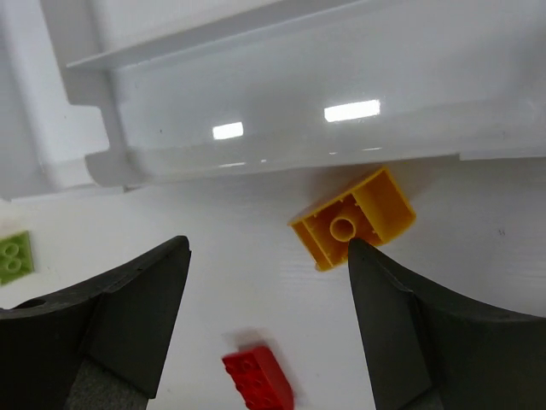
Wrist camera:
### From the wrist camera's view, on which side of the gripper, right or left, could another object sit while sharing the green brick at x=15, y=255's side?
left

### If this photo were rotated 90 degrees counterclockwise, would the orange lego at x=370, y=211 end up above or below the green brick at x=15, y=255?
above

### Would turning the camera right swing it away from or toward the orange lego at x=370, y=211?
toward

